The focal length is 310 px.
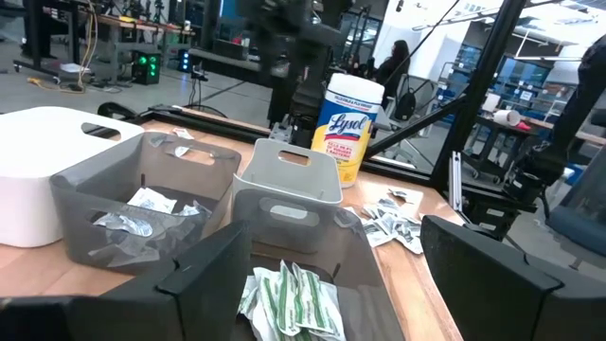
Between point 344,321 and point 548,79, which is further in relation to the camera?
point 548,79

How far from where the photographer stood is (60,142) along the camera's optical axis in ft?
1.393

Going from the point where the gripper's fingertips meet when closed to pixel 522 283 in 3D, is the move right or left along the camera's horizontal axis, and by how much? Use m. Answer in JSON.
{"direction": "right", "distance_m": 0.034}

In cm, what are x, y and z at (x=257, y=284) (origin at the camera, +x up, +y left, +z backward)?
(-10.5, 4.6, -28.9)

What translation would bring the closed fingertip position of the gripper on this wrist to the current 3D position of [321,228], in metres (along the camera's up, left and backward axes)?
(-0.045, -0.008, -0.248)

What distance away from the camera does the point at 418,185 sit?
78.1 cm

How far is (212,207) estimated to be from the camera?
43.1 cm

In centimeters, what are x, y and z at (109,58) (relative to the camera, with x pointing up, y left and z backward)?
(144.4, 246.1, -380.4)

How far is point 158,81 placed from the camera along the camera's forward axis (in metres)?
4.328

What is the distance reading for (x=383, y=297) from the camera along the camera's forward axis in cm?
28.0

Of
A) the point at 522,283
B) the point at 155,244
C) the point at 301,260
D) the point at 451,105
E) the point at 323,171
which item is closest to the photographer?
the point at 522,283

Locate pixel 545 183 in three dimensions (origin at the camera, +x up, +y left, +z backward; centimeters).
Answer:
(-2.5, -60.8, -76.8)

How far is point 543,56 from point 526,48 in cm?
28.1

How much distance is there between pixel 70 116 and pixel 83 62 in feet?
13.621

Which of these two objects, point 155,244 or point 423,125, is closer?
point 155,244

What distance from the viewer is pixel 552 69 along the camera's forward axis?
424.6 centimetres

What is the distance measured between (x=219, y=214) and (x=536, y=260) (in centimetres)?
30.3

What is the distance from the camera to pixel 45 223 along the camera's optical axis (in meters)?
0.281

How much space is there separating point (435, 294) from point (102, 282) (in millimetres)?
363

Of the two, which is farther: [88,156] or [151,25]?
[151,25]

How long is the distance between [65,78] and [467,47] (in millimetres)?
4915

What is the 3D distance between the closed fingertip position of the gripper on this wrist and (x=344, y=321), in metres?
0.225

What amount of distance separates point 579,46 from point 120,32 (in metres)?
6.112

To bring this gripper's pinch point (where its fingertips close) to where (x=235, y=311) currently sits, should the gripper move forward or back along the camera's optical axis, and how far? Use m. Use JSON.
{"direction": "back", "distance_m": 0.020}

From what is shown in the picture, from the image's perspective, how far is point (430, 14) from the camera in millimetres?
3798

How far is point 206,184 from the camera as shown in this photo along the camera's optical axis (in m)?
0.452

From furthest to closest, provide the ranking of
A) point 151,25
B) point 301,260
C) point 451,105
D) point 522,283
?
point 151,25 > point 451,105 > point 301,260 > point 522,283
